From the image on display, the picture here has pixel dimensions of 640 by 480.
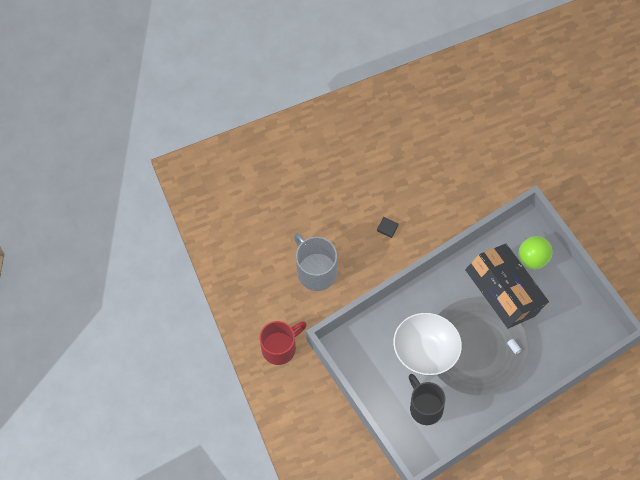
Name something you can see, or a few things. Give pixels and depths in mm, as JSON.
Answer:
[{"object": "plate", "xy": [483, 349], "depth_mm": 4043}]

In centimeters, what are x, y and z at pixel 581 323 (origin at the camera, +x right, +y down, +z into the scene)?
(56.6, 18.1, 406.2)

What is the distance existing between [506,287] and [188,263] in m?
1.09

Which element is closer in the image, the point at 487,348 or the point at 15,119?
the point at 487,348

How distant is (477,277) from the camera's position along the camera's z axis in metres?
4.03

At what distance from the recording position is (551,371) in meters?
4.03

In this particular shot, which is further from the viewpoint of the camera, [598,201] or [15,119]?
[15,119]

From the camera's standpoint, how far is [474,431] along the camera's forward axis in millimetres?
3987

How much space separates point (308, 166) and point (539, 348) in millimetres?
656

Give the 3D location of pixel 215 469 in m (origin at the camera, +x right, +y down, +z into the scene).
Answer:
(-0.257, 0.565, 4.621)

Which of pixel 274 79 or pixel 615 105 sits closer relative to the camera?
pixel 615 105

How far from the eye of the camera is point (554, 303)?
160.57 inches

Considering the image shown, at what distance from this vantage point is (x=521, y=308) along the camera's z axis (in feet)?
13.04

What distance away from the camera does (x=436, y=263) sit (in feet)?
13.47

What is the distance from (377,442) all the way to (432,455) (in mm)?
120

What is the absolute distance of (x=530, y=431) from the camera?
157.01 inches

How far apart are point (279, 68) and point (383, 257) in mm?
1017

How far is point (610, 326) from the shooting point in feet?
13.32
